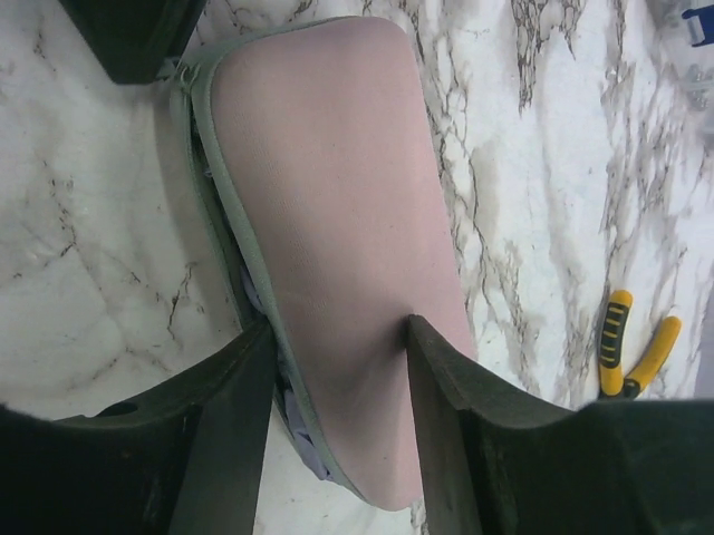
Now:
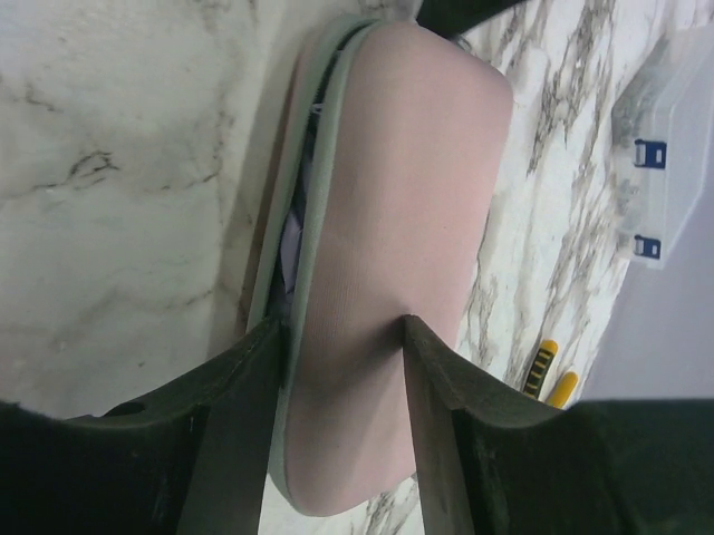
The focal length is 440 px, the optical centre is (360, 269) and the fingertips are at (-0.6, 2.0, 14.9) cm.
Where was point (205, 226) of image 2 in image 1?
[82, 298]
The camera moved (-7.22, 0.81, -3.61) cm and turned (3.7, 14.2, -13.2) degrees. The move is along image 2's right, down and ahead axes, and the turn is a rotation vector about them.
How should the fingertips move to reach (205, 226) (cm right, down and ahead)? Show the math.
In image 1: (82, 298)
Lens distortion: small
Without the rotation = (82, 298) rotated by (-3.7, -14.2, 13.2) degrees = (-106, 243)
Disparity in x = -106 - 205 = -311 px
Pixels from centre = -106 - 360 = -466 px
Depth = (focal length * move right - pixels from centre * move ahead) / disparity = (440 * (-7.22) - (-466) * (-3.61)) / (-311) = (-3176.8 - 1682.26) / (-311) = -4859.06 / (-311) = 15.6 cm
Right of the camera = (x - centre x) * depth / focal length = (205 - 360) * 15.6 / 440 = -5.5 cm
Down from the camera = (y - centre y) * depth / focal length = (226 - 269) * 15.6 / 440 = -1.5 cm
From the fingertips = (right, down, depth) - fingertips = (-5.5, -1.5, 15.6) - (-0.6, 2.0, 14.9) = (-4.9, -3.5, 0.7) cm
Is that point where the fingertips would close? no
